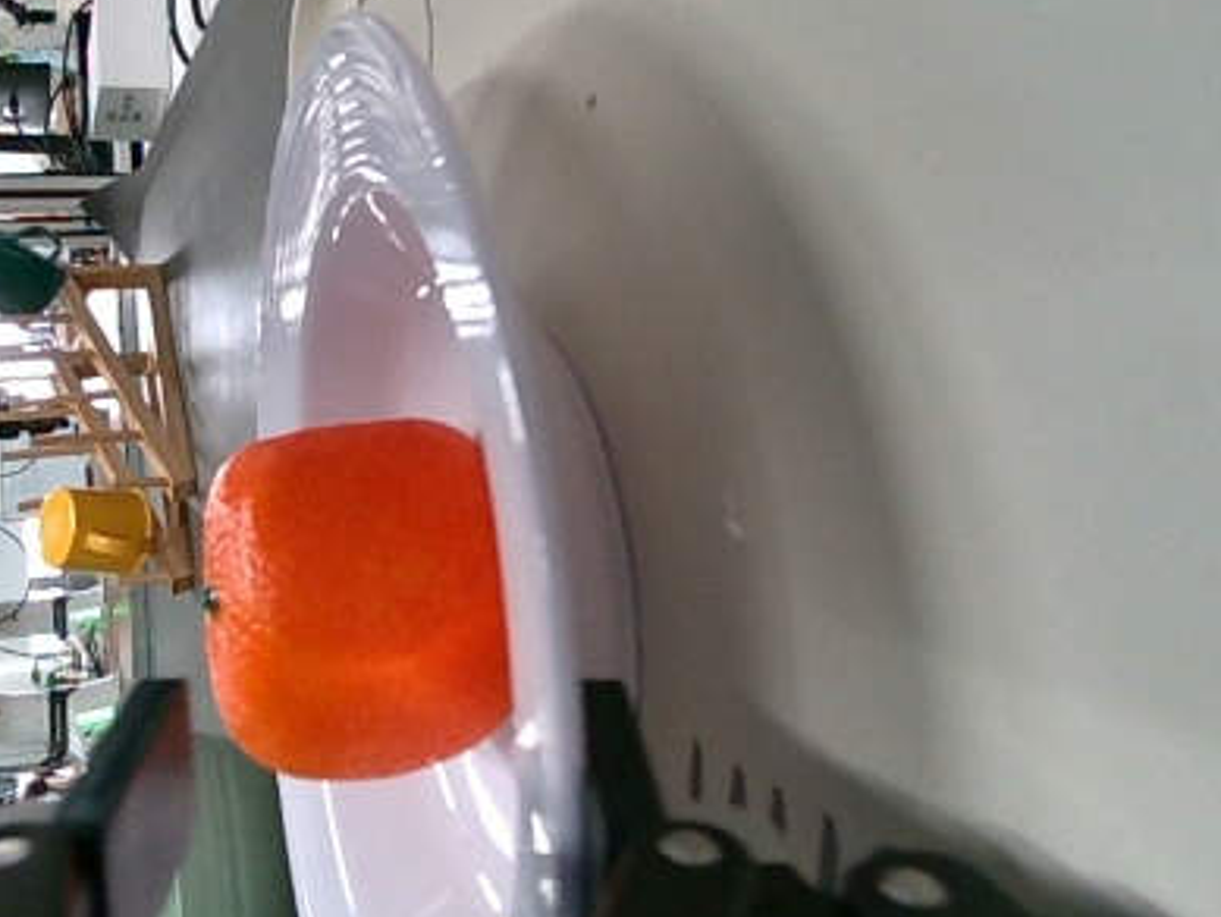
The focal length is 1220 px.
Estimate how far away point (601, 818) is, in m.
0.12
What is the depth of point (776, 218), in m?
0.15
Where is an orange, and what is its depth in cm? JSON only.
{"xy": [353, 585], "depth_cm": 20.8}
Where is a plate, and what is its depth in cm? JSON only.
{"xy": [444, 884], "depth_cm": 24.7}
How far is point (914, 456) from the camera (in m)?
0.13
